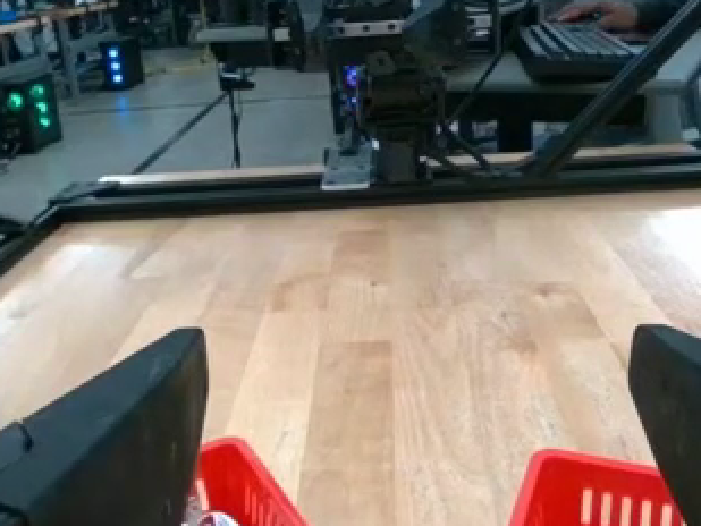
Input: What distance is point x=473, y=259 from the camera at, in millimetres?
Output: Its depth is about 614 millimetres.
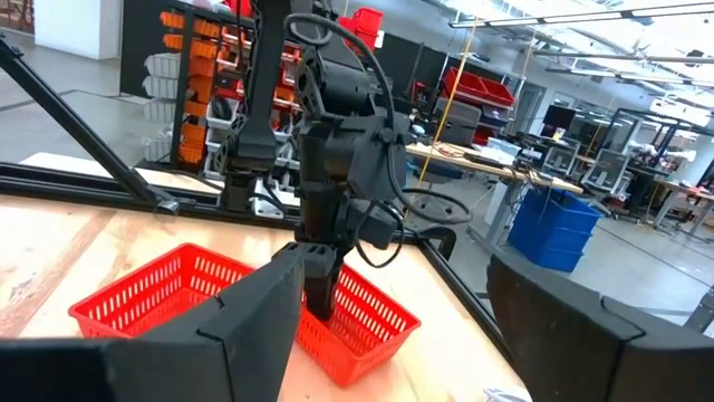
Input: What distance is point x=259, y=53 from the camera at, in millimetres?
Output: Its depth is about 521 millimetres.
